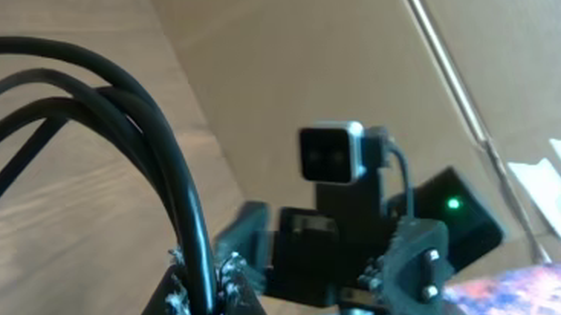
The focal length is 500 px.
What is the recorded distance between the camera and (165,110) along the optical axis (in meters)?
0.854

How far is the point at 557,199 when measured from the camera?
85.2 centimetres

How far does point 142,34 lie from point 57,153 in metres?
0.366

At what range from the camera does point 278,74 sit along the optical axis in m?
0.922

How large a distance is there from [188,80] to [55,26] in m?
0.336

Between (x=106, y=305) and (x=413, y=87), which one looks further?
(x=413, y=87)

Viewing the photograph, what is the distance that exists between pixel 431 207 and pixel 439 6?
1.701ft

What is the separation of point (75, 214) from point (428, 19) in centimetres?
62.4

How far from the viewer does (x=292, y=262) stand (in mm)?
379

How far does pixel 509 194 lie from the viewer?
869 mm

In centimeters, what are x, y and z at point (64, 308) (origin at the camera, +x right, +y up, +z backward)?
(-23.4, -16.3, -52.5)

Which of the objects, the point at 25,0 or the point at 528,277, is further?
the point at 528,277

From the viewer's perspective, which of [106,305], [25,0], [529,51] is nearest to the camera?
[106,305]

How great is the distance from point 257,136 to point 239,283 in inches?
34.71

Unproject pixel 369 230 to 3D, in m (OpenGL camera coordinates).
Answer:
(0.059, -0.049, -0.361)

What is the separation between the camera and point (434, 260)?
1.033 ft

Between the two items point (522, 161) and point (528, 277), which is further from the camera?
point (528, 277)

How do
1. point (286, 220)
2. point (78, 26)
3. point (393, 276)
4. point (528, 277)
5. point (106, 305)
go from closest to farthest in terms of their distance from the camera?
point (393, 276) < point (286, 220) < point (106, 305) < point (78, 26) < point (528, 277)

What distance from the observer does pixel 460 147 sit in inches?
34.31

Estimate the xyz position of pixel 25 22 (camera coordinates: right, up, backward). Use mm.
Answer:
(-343, 181, -617)

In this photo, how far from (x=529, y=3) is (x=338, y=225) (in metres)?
0.609

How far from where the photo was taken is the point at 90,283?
57.0 cm

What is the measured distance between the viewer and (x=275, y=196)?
0.984m
